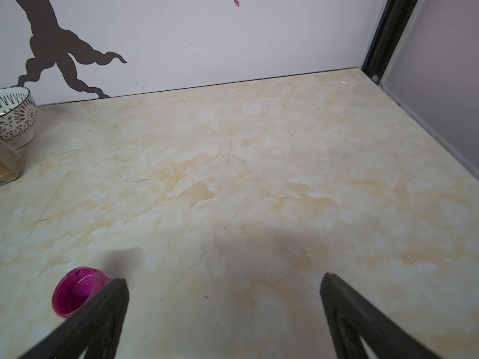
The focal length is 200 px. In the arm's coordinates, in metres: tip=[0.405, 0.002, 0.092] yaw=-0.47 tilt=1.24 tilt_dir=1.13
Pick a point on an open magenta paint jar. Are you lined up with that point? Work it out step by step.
Open magenta paint jar: pixel (79, 290)
Going straight down, the gripper lands at: (234, 323)
Offset right in the image ≈ -0.117 m
Offset up in the image ≈ 0.017 m
Image right, in the arm's axes = (cos(yaw), sin(yaw)) = (cos(-0.47), sin(-0.47)) = (0.892, -0.453)
Image up, in the arm's axes = (-sin(yaw), cos(yaw)) = (0.453, 0.892)
Move = offset right · image right + offset up · image up = -0.117 · (0.892, -0.453) + 0.017 · (0.453, 0.892) = (-0.097, 0.068) m
Target = tip + move = (0.405, 0.002) + (-0.097, 0.068) = (0.308, 0.070) m
Distance to move = √((-0.097)² + 0.068²) = 0.118 m
Lined up (within 0.02 m)? 0.118 ≥ 0.02, so no
